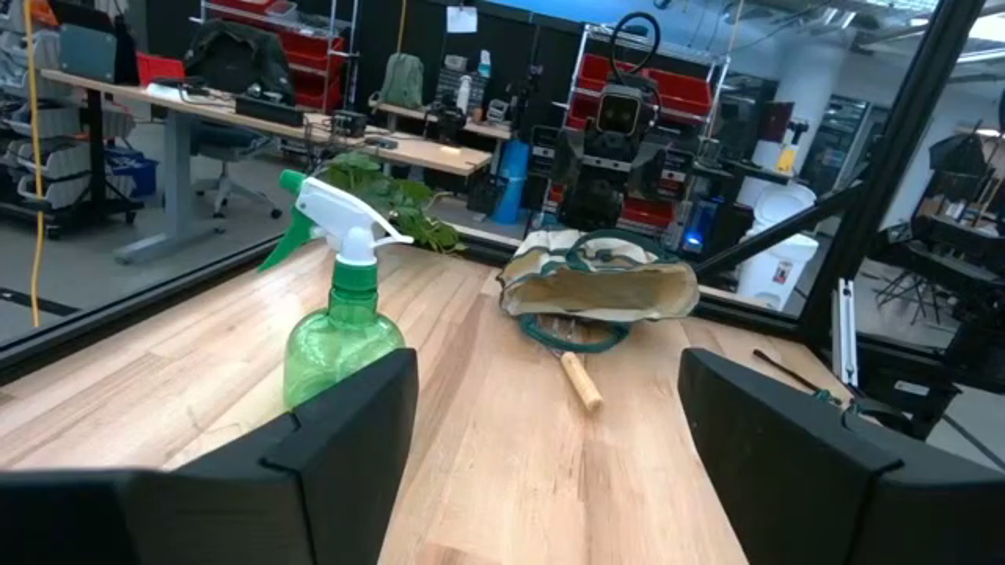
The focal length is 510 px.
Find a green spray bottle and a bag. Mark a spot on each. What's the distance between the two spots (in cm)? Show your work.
Green spray bottle: at (343, 336), depth ≈ 34.8 cm
Bag: at (402, 77), depth ≈ 366.2 cm
Gap across the image ≈ 167.7 cm
Depth gap = 366.2 - 34.8 = 331.4 cm
Total distance = √(gap across the image² + depth gap²) = √(167.7² + 331.4²) = 371.4 cm
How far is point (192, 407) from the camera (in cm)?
34.9
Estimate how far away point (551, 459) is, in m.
0.381
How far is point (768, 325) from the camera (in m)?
0.759
